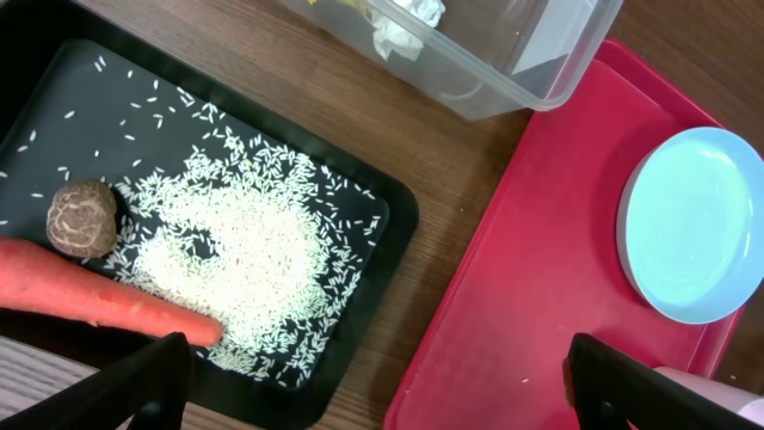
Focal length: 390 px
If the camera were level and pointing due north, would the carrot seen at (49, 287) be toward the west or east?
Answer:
west
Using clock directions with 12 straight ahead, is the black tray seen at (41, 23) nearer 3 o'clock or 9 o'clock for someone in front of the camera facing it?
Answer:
3 o'clock
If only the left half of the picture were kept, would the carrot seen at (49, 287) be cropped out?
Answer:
no
